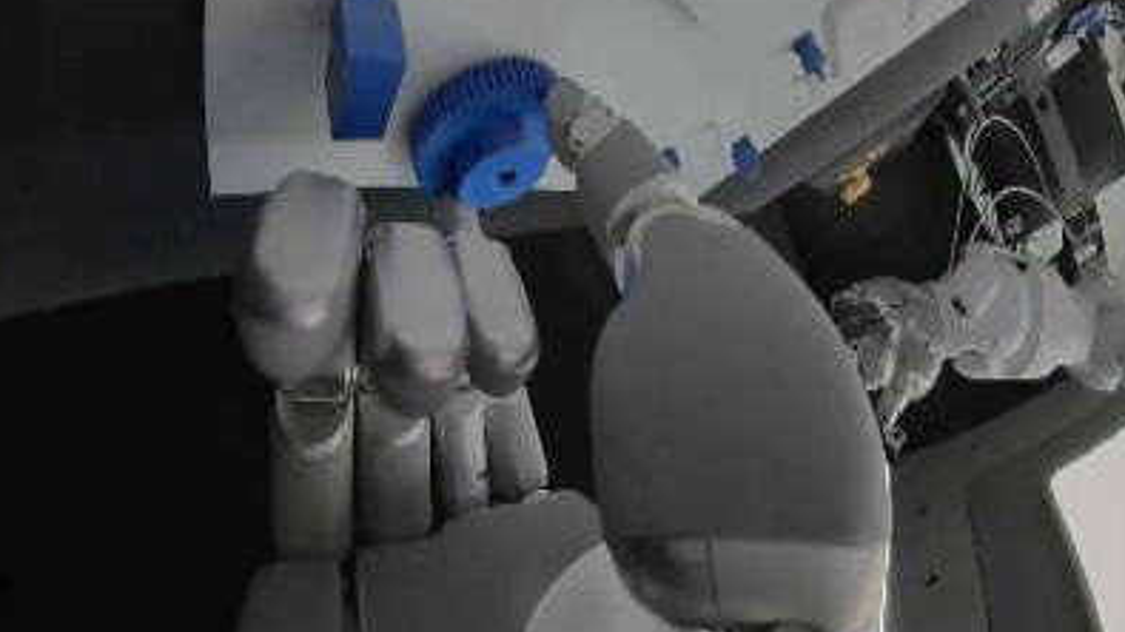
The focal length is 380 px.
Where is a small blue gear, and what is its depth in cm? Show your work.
Pixel: (482, 140)
Endpoints: (478, 206), (484, 64)
Size in the image = √((484 - 478)² + (206 - 64)²) = 142 px
Physical size ≈ 4.7 cm
Depth = focal length · physical size / size in the image = 380 · 4.7 / 142 = 12.6 cm
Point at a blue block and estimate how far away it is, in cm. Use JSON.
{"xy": [363, 75], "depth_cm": 6.4}
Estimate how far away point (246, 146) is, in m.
0.095
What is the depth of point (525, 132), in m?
0.123
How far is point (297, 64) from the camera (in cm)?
8.2
